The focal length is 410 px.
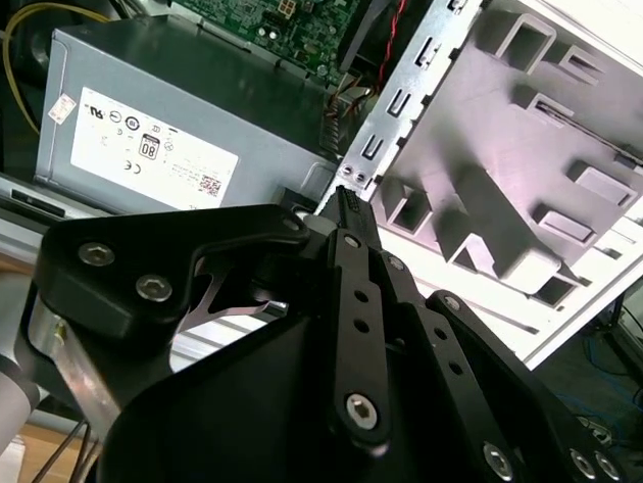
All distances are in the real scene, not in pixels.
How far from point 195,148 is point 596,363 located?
1924 millimetres

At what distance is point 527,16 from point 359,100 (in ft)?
0.43

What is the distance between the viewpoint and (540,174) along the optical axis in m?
0.36

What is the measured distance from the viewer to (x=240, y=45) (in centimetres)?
30.5

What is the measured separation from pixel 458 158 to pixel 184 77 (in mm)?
244

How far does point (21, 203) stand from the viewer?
0.21m

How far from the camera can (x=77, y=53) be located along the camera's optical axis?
0.18 m

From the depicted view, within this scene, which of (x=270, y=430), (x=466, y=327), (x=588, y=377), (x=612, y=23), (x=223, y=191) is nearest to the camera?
(x=270, y=430)

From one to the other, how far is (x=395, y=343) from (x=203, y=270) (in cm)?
5.1

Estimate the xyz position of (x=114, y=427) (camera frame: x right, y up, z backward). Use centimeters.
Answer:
(-2.9, -2.6, -5.6)

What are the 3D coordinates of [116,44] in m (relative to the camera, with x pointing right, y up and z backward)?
(-0.098, 0.094, -0.190)

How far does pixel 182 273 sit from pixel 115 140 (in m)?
0.15

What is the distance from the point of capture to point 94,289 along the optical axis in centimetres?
7.0

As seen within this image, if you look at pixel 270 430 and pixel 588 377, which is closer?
pixel 270 430

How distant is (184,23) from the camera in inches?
11.37

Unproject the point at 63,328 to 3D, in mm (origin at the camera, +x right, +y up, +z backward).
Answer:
(-48, -16, -74)

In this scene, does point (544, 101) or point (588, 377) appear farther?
point (588, 377)

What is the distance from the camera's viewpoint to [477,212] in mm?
321

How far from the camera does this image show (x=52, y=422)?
0.77 metres

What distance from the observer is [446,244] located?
1.233 ft

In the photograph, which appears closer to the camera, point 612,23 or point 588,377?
point 612,23

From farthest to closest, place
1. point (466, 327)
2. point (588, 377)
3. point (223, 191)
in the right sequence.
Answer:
point (588, 377) → point (223, 191) → point (466, 327)

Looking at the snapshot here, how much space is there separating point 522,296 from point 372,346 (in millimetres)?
418
